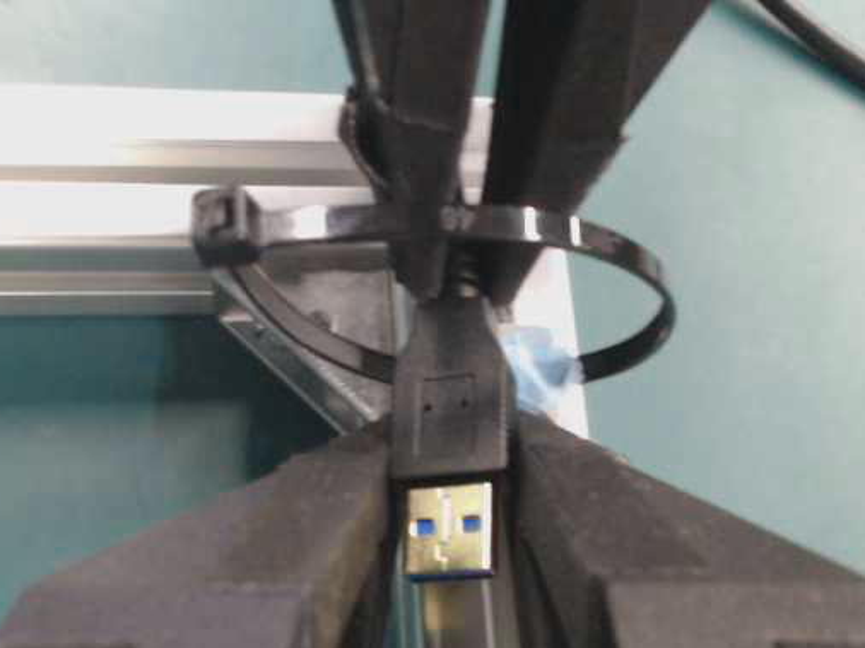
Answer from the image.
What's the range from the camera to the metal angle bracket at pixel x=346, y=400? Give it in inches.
6.9 inches
